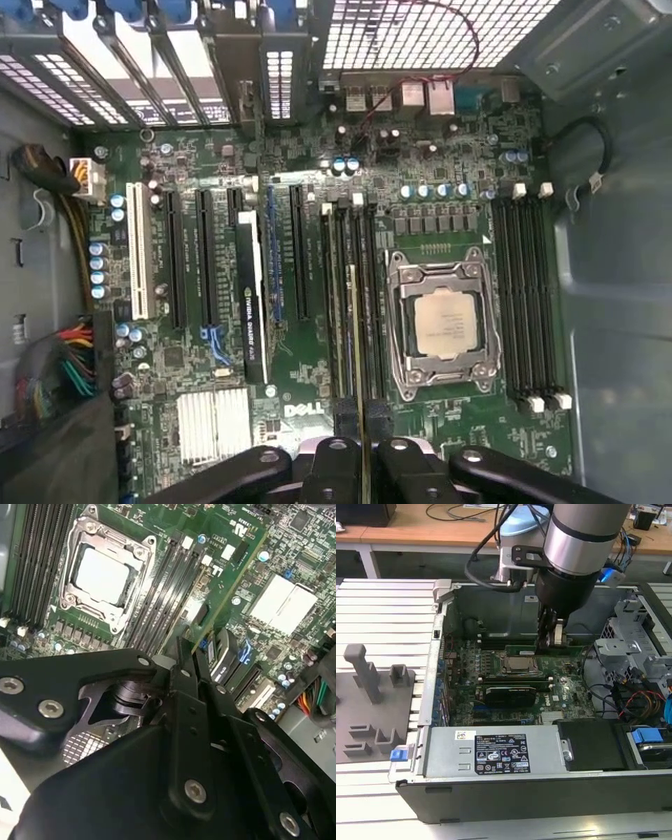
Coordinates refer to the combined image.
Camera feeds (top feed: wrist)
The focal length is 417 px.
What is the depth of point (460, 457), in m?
0.107
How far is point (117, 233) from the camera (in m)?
0.265
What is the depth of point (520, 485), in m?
0.096
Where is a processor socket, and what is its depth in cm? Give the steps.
Location: (441, 323)
Endpoints: (436, 263), (449, 383)
Size in pixels = √((449 - 436)² + (383 - 263)²) = 121 px
True size ≈ 8.3 cm
Depth = focal length · true size / size in pixels = 417 · 8.3 / 121 = 28.6 cm
